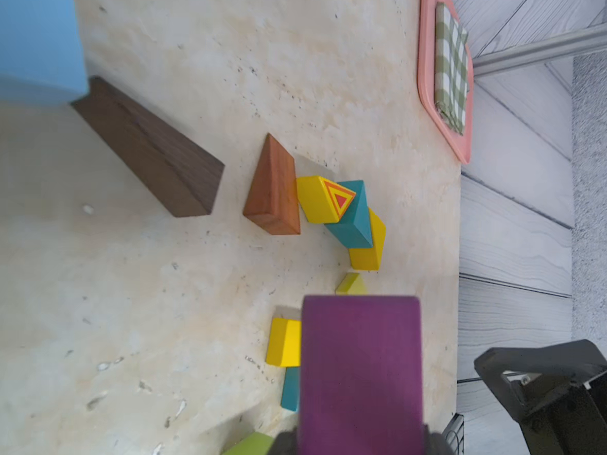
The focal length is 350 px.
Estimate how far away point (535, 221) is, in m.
0.716
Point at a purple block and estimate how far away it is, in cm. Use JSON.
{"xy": [360, 432], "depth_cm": 7.7}
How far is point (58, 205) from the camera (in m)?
0.137
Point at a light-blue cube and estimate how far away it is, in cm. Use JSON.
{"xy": [3, 37], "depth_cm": 10.2}
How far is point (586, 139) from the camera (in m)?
0.693
